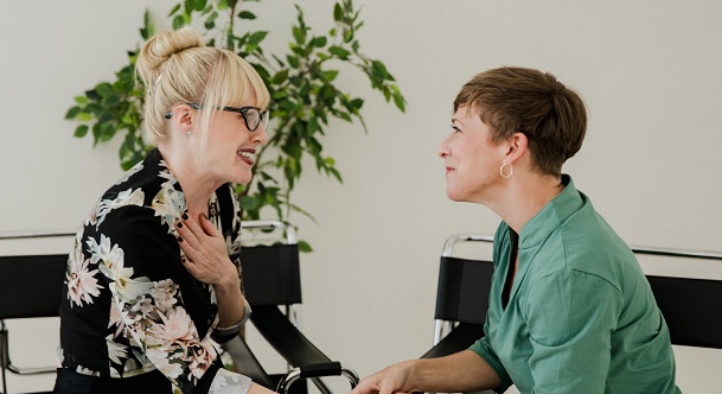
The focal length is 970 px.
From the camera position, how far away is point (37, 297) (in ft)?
7.84

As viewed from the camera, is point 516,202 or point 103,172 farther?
point 103,172

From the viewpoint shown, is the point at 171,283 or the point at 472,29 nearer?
the point at 171,283

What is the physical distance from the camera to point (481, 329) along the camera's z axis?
2426 mm

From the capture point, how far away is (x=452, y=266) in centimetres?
247

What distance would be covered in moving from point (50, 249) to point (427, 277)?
50.7 inches

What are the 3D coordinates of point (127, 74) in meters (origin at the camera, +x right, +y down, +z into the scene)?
(-0.67, -0.35, 2.78)

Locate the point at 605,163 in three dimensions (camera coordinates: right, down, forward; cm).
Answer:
(83, -12, 333)

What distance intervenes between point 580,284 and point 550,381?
174 mm

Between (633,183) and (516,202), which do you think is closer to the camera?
(516,202)

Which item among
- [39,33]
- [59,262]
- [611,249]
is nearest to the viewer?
[611,249]

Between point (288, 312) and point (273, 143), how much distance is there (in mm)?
666

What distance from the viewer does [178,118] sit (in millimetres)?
1946

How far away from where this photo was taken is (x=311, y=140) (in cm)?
286

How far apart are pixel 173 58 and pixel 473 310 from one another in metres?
0.99

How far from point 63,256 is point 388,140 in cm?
128

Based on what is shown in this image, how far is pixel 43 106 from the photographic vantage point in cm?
310

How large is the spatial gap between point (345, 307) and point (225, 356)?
1.12 metres

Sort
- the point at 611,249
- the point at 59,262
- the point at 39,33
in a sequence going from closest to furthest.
1. the point at 611,249
2. the point at 59,262
3. the point at 39,33

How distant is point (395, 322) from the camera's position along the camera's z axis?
11.4 ft

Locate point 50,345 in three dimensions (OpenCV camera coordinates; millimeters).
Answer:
(-1045, 501, 3233)

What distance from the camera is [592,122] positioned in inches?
130

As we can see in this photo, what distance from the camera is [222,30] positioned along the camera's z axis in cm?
285
